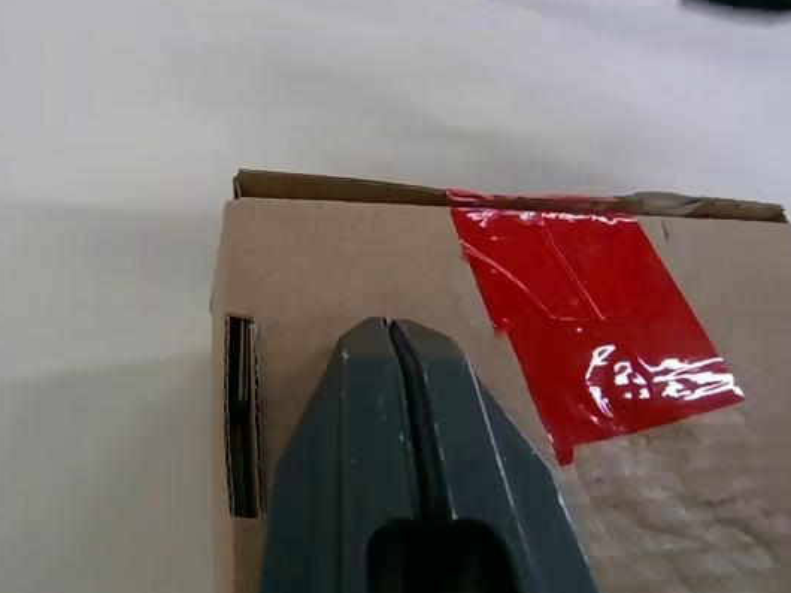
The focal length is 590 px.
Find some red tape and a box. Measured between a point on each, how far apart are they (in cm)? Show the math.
Red tape: pixel (617, 356), depth ≈ 11.4 cm
Box: pixel (697, 508), depth ≈ 9.9 cm
Gap in the image plane ≈ 2.6 cm
Depth gap = 11.4 - 9.9 = 1.5 cm
Straight-line distance = sqrt(gap in the image plane^2 + depth gap^2) = sqrt(2.6^2 + 1.5^2) = 3.0 cm
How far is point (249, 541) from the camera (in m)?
0.077
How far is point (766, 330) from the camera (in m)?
0.128
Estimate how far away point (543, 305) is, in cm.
11.7
